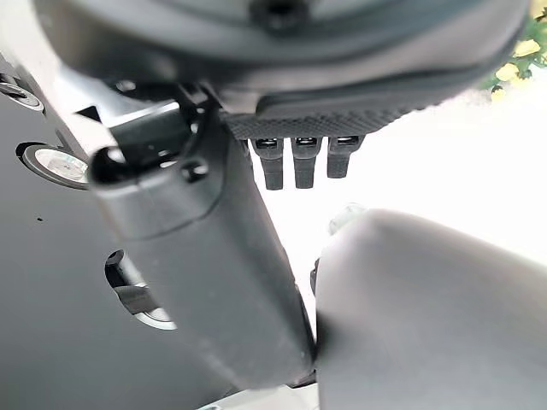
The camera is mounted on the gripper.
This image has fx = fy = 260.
Next: point (299, 131) or point (355, 250), which is closer to the camera?
(A) point (299, 131)
(B) point (355, 250)
(A) point (299, 131)

Q: distance between point (355, 250) and point (299, 131)?
(A) 1.4 in
(B) 2.5 in
(B) 2.5 in

Say the depth of point (331, 374).
(A) 3.5 in
(B) 7.3 in
(A) 3.5 in

Camera distance of point (247, 42)?
(A) 1.7 in
(B) 5.3 in
(C) 2.5 in
(D) 3.6 in
(A) 1.7 in

Point (418, 305) from point (338, 159), distance?
(A) 3.1 in
(B) 6.1 in
(A) 3.1 in

Depth order question: does point (338, 159) come after point (505, 31) going away from the camera?
(A) Yes
(B) No
(A) Yes

